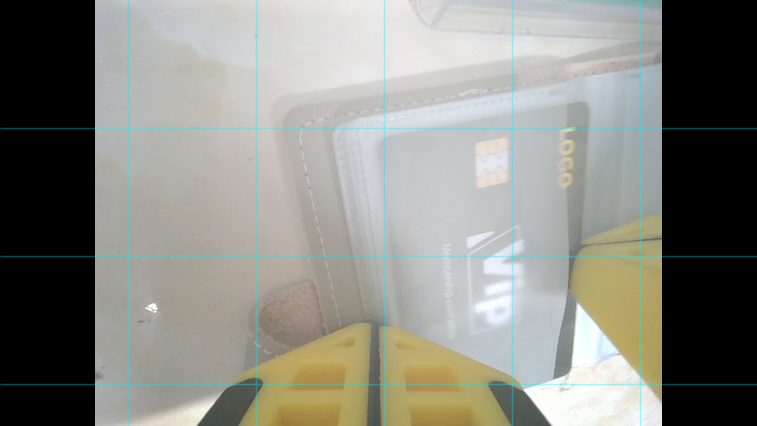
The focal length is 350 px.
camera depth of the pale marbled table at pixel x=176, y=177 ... 2.8 in
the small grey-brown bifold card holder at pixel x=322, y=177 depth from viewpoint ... 3.2 in
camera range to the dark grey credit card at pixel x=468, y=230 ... 3.4 in
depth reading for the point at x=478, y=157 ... 3.2 in
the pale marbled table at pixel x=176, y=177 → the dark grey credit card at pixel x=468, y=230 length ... 2.6 in
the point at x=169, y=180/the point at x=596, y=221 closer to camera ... The point at x=169, y=180
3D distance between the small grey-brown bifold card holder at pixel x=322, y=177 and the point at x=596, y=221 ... 3.1 in
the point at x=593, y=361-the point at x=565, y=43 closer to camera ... The point at x=565, y=43
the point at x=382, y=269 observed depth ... 3.3 in
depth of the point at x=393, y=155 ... 3.0 in
